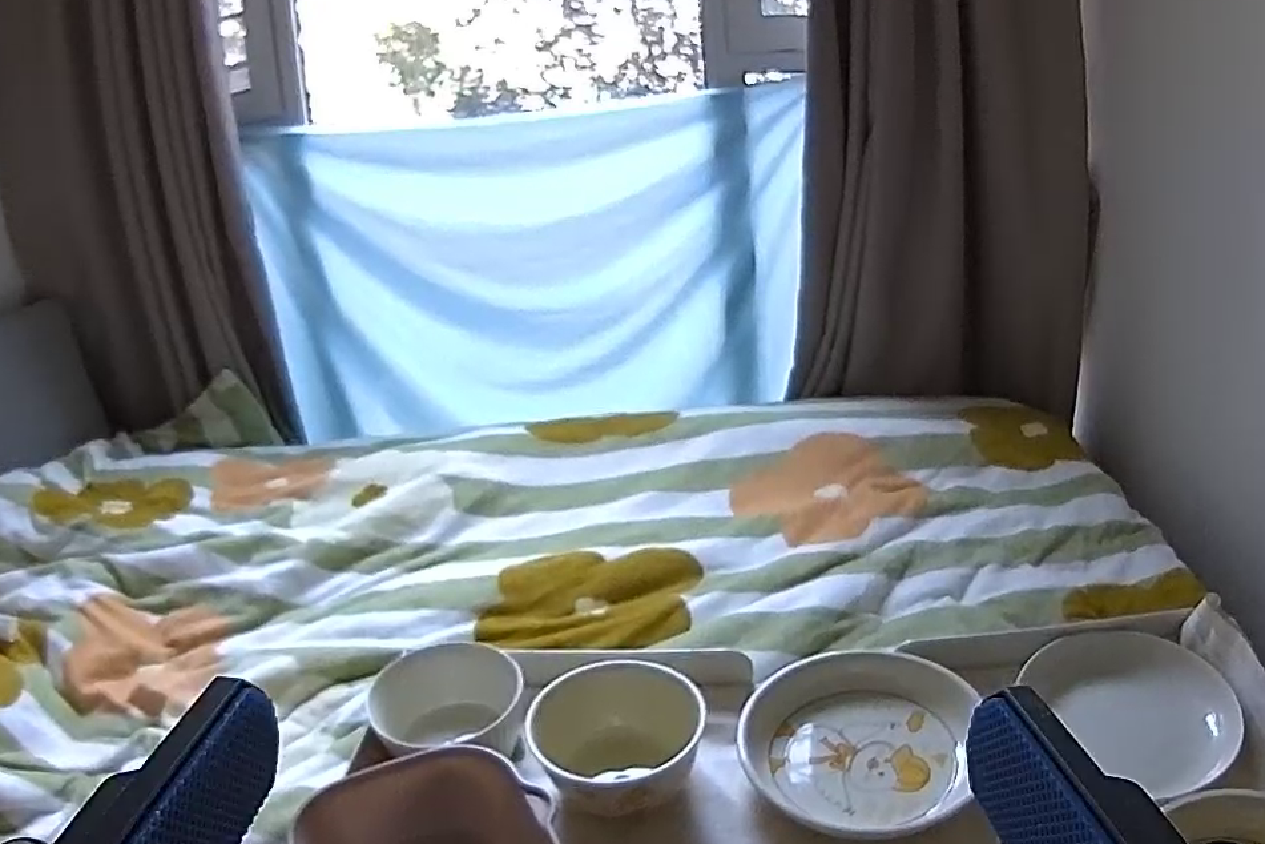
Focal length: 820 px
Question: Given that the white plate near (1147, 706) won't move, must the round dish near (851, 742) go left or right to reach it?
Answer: Right

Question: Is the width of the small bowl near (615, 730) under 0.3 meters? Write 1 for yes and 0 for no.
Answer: 1

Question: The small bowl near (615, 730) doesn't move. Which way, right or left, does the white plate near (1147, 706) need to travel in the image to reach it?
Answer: Left

